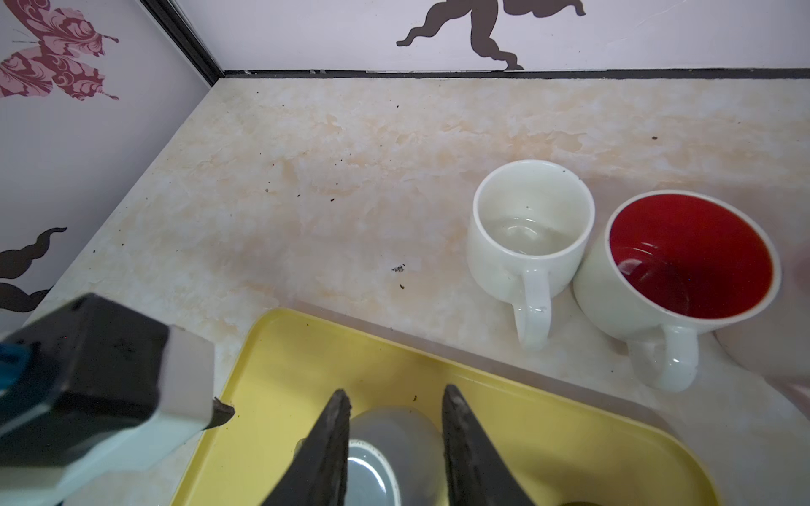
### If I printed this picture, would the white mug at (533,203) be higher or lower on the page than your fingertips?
higher

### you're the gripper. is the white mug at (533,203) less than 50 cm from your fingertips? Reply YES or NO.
YES

